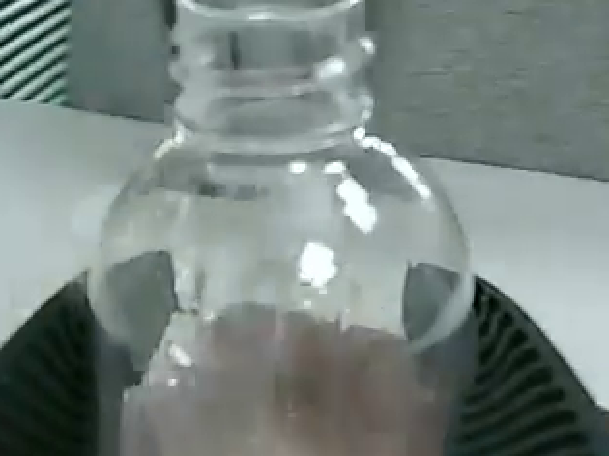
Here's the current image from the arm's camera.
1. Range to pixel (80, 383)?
4 in
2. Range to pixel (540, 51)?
16 in
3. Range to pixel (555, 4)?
16 in
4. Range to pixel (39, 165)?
22 in
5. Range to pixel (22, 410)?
4 in
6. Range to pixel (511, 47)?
17 in
